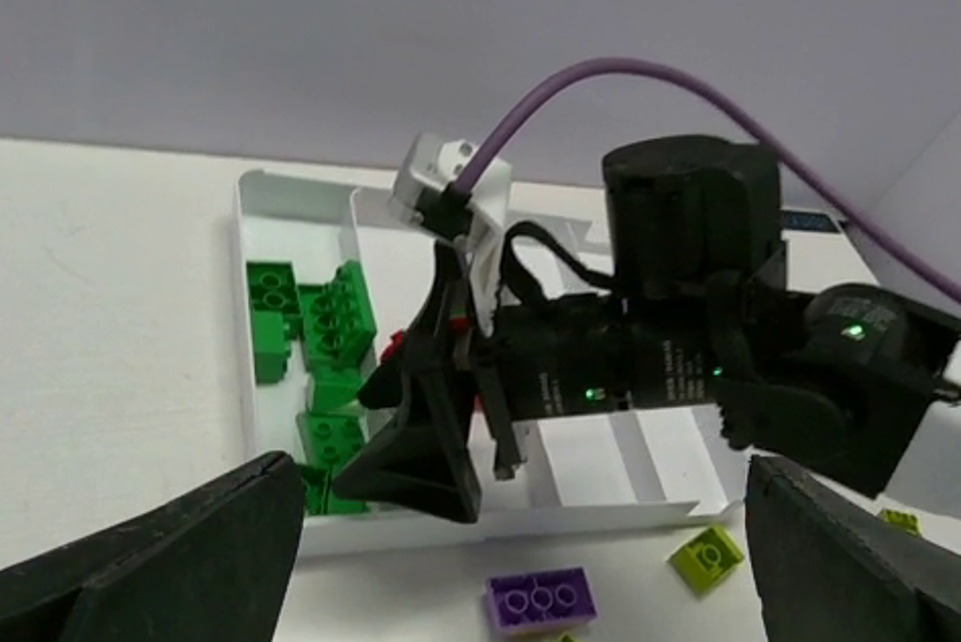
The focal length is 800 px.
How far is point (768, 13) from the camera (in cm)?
66.1
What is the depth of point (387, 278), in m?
0.586
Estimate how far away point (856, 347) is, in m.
0.304
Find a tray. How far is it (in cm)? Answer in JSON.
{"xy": [595, 463], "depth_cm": 56.2}
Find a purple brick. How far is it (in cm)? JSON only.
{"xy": [540, 596], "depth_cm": 46.9}
